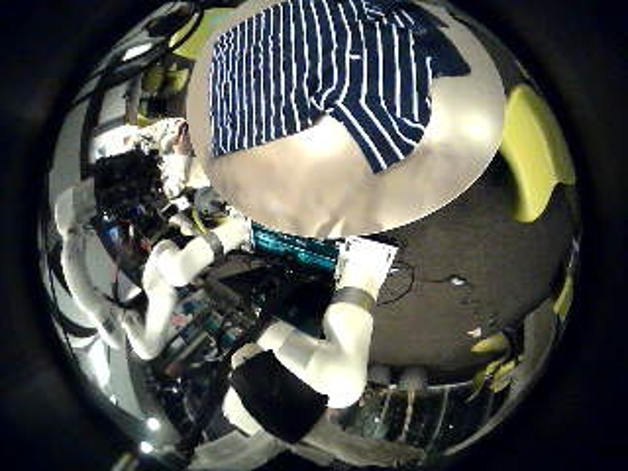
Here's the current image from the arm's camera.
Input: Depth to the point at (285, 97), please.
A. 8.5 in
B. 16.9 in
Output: A
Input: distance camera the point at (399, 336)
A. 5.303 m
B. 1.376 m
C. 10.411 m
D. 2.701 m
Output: B
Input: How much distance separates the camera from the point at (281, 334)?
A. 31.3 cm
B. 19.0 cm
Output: B
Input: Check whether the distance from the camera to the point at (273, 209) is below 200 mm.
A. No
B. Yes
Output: A
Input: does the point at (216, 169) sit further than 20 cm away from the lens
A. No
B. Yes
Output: B
